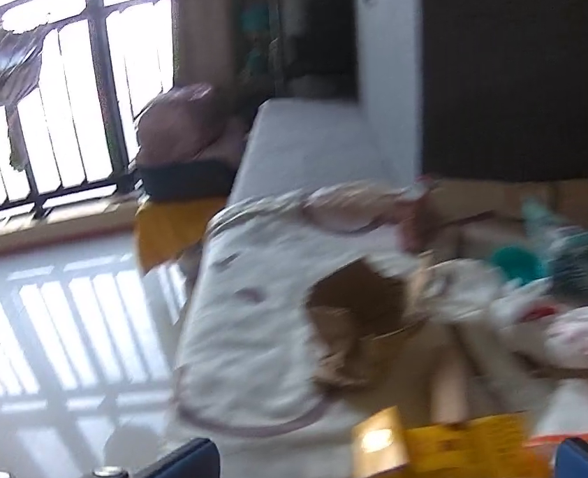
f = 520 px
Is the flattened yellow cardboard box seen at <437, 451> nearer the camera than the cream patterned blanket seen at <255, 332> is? Yes
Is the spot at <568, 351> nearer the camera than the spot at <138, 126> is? Yes
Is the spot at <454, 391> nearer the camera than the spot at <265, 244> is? Yes
